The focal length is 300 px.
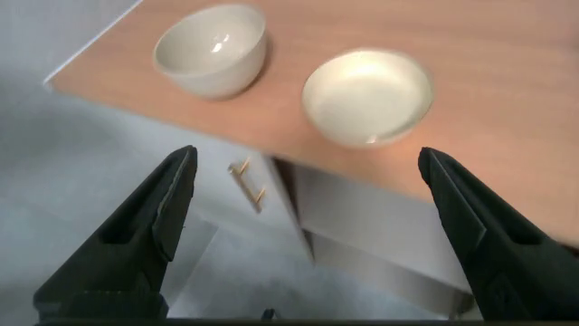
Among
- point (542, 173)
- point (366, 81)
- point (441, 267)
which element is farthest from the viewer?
point (441, 267)

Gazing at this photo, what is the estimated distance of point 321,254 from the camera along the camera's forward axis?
889 millimetres

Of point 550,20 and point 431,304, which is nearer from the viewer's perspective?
point 550,20

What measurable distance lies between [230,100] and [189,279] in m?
0.903

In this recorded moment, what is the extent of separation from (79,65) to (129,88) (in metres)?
0.160

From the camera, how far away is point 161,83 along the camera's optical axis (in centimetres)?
44.8

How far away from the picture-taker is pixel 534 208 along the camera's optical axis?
0.823 feet

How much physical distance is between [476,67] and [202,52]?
1.204 ft

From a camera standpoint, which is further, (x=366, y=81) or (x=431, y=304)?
(x=431, y=304)

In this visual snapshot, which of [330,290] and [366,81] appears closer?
[366,81]

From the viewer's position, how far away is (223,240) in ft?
3.742

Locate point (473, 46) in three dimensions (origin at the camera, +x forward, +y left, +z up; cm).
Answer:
(39.4, -25.2, 15.5)

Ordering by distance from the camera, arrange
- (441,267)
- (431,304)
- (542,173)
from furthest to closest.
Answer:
(431,304) > (441,267) > (542,173)

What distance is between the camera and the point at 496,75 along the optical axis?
35.4 centimetres

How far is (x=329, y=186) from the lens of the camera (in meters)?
0.705

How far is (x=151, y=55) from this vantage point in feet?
1.662

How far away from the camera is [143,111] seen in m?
0.414

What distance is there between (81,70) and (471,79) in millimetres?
608

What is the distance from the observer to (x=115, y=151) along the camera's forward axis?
703mm

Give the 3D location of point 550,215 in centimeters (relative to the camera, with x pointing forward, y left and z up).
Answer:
(24.5, -22.2, -4.6)

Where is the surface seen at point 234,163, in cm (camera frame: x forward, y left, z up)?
(46.8, 8.2, -0.3)

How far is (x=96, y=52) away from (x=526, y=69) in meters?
0.680

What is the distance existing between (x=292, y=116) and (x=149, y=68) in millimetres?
277
